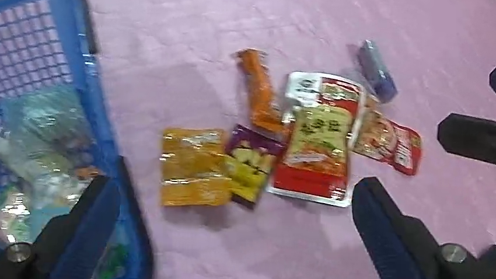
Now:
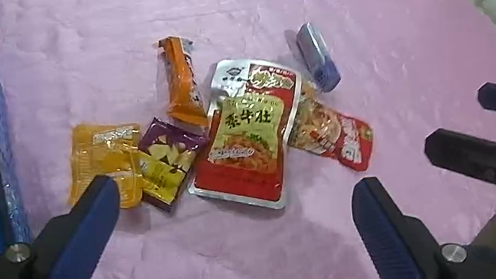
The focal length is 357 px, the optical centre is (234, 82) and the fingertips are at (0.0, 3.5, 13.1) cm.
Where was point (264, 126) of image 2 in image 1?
[334, 134]
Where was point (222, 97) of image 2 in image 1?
[296, 107]
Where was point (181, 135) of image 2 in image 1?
[262, 141]
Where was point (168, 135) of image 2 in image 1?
[251, 140]
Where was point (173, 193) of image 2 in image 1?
[255, 192]
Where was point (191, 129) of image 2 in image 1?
[270, 135]
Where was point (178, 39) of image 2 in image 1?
[255, 52]
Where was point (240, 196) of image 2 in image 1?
[313, 196]
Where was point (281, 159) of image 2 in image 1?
[348, 163]
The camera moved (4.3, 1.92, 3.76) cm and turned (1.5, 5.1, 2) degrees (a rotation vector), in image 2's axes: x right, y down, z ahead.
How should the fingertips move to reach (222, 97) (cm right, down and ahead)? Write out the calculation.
In image 1: (296, 107)
Lens distortion: small
With the camera's turn undone = (296, 107) rotated by (-1.5, -5.1, -2) degrees = (265, 114)
Shift in x = 265 − 222 = 43 px
Pixels from centre = 265 − 234 = 31 px
Depth = (focal length × move right − pixels from centre × move ahead) ÷ shift = (357 × 4.3 − 31 × 3.76) ÷ 43 = (1535.1 − 116.56) ÷ 43 = 1418.54 ÷ 43 = 33.0 cm
Right of the camera = (x − centre x) × depth ÷ focal length = (222 − 234) × 33.0 ÷ 357 = -1.1 cm
Down from the camera = (y − centre y) × depth ÷ focal length = (97 − 82) × 33.0 ÷ 357 = 1.4 cm
Offset = (right, down, depth) − fingertips = (-1.1, 1.4, 33.0) − (0.0, 3.5, 13.1) = (-1.1, -2.1, 19.9) cm
Between the fingers? no
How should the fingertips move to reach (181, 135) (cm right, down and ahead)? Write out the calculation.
In image 1: (262, 141)
Lens distortion: small
With the camera's turn undone = (262, 141) rotated by (-1.5, -5.1, -2) degrees = (232, 150)
Shift in x = 232 − 181 = 51 px
Pixels from centre = 232 − 234 = -2 px
Depth = (focal length × move right − pixels from centre × move ahead) ÷ shift = (357 × 4.3 − (-2) × 3.76) ÷ 51 = (1535.1 − (-7.52)) ÷ 51 = 1542.62 ÷ 51 = 30.2 cm
Right of the camera = (x − centre x) × depth ÷ focal length = (181 − 234) × 30.2 ÷ 357 = -4.5 cm
Down from the camera = (y − centre y) × depth ÷ focal length = (135 − 82) × 30.2 ÷ 357 = 4.5 cm
Offset = (right, down, depth) − fingertips = (-4.5, 4.5, 30.2) − (0.0, 3.5, 13.1) = (-4.5, 1.0, 17.1) cm
Between the fingers? no
